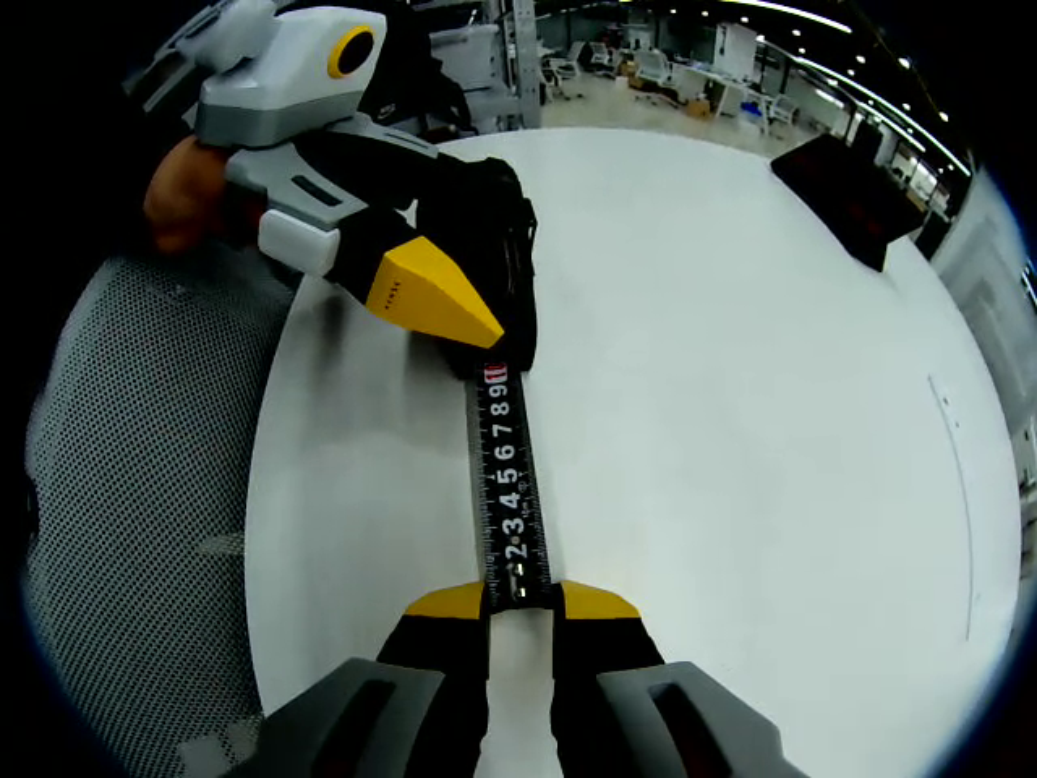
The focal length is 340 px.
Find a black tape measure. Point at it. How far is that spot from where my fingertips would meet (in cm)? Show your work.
Where the fingertips would meet: pixel (532, 569), depth ~ 12.5 cm
Black tape measure: pixel (516, 571), depth ~ 10.8 cm
Ahead = object depth - fingertip depth = 10.8 - 12.5 = -1.7 cm
Right of the fingertips ~ -0.6 cm
Down from the fingertips ~ -0.8 cm
Straight-line distance = sqrt(ahead**2 + right**2 + down**2) = sqrt((-1.7)**2 + (-0.6)**2 + (-0.8)**2) = 2.0 cm
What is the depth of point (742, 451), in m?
0.143
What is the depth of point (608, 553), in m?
0.130
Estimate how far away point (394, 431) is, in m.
0.161
